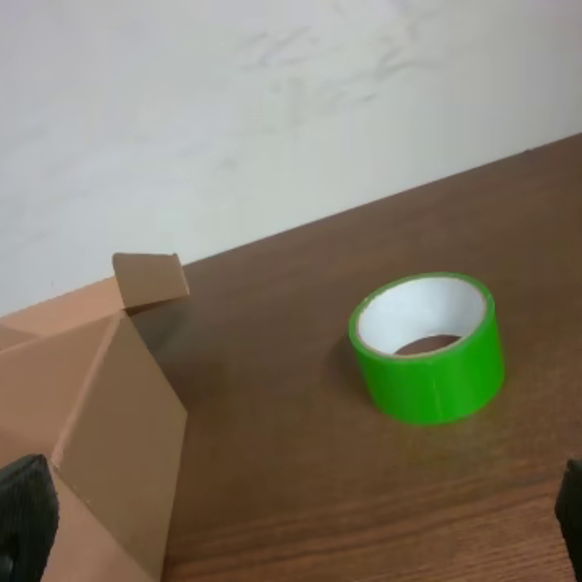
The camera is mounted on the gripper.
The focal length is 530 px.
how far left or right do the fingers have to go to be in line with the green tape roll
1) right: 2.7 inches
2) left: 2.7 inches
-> 1)
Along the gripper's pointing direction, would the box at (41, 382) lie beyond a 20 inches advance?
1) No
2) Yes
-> 1)
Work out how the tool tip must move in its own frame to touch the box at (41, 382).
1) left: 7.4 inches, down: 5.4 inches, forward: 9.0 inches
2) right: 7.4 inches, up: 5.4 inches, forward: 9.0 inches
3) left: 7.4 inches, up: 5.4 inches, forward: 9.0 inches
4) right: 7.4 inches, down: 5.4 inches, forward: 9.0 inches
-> 1)
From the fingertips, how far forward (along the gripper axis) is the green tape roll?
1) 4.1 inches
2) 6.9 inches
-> 2)
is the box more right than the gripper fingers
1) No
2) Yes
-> 1)
